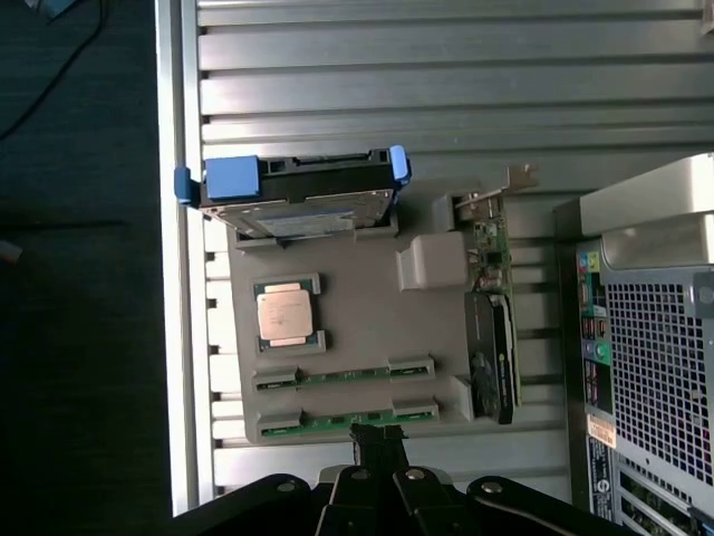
Pick the farther one: the ram at column 335, row 421 or the hard drive at column 295, row 195. ram
Does the grey tray at column 434, row 335 sit beyond the 80 centimeters mark from the camera? Return a boolean. false
I'd like to know the distance between the hard drive at column 295, row 195 and the ram at column 335, row 421. Report lengths in cm. A rough figure will do. Number only. 21
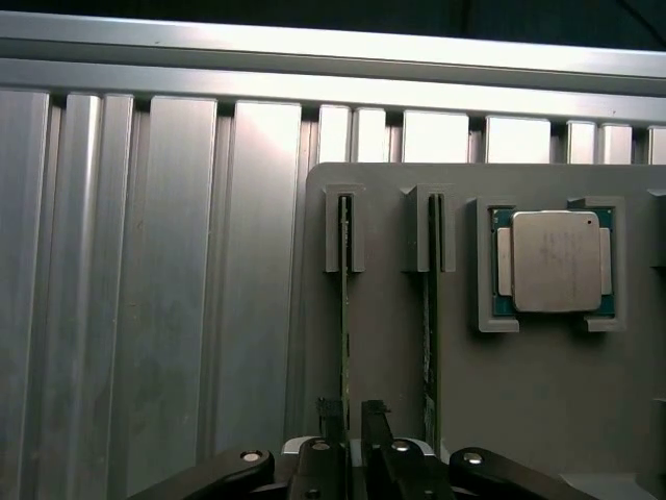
Does the grey holder at column 395, row 365 sit beyond the 10 centimeters mark from the camera? Return a boolean. true
I'd like to know the distance between the square silver processor at column 557, row 260 and the spot at column 302, row 338. Report lengths in cm. A rough figure will do. Number only. 12
